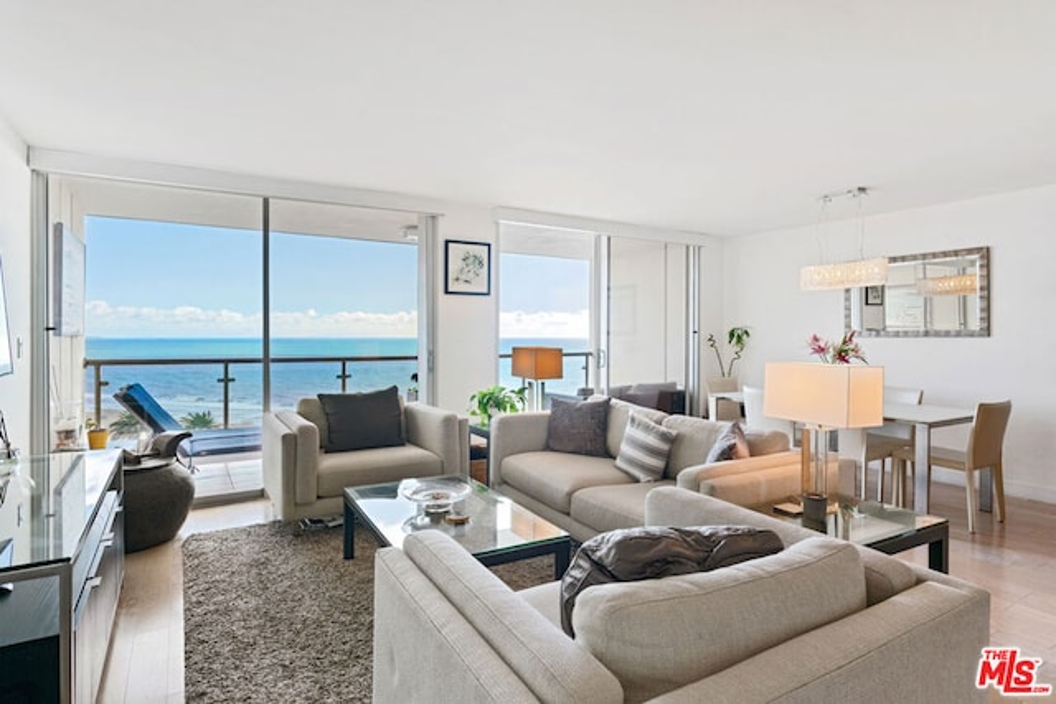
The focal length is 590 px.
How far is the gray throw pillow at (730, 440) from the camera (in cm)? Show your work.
Edge pixels: (707, 455), (750, 455)
Physical span ≈ 19.9 cm
Span in pixels = 750 - 707 = 43 px
Distance from the camera = focal length · physical span / span in pixels = 590 · 19.9 / 43 = 273.0 cm
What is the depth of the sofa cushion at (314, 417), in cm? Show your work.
Edge pixels: (298, 400), (327, 444)
Physical span ≈ 36.0 cm
Span in pixels = √((327 - 298)² + (444 - 400)²) = 53 px
Distance from the camera = focal length · physical span / span in pixels = 590 · 36.0 / 53 = 400.8 cm
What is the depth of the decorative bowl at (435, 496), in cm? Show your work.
Edge pixels: (397, 493), (472, 491)
Physical span ≈ 37.5 cm
Span in pixels = √((472 - 397)² + (493 - 491)²) = 75 px
Distance from the camera = focal length · physical span / span in pixels = 590 · 37.5 / 75 = 295.0 cm
